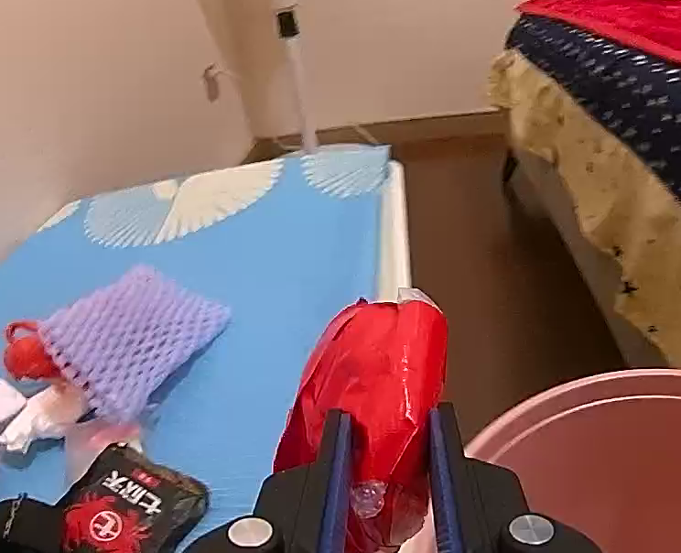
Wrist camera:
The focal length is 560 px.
(1) Pixel (269, 94): how much farther than pixel (603, 222) in cm?
Solution: 103.3 cm
(2) How far apart, point to point, are pixel (269, 94) and pixel (346, 407) in cm?
Solution: 160.1 cm
(3) Of pixel (376, 544) and pixel (133, 161), is the latter farther from the camera?
Solution: yes
(4) Roughly how far is pixel (376, 544) from pixel (133, 161) in the actual scene in cm?
Solution: 95.5 cm
(5) Checking: how far is pixel (346, 407) from my camera right now in cm?
Solution: 12.0 cm
(6) If I'm looking through this camera, how far away is pixel (488, 521) in cm?
Solution: 8.0 cm
